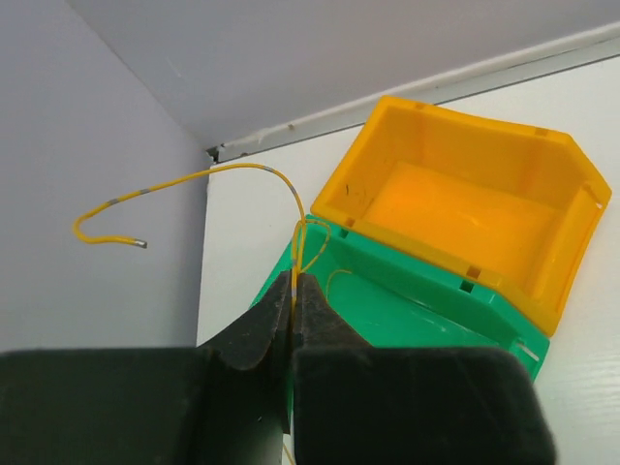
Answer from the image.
Query: From end to end, how long is the orange plastic bin at (387, 155) in cm? Write unknown for anything that's not in the picture.
Result: approximately 18.1 cm
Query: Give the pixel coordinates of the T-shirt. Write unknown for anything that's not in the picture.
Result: unknown
Query: Where in the image do you see the green plastic bin, and how far from the camera (in cm)? Write unknown for anything that's not in the picture.
Result: (417, 266), 24.3 cm
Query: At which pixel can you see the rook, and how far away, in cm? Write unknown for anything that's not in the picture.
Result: unknown
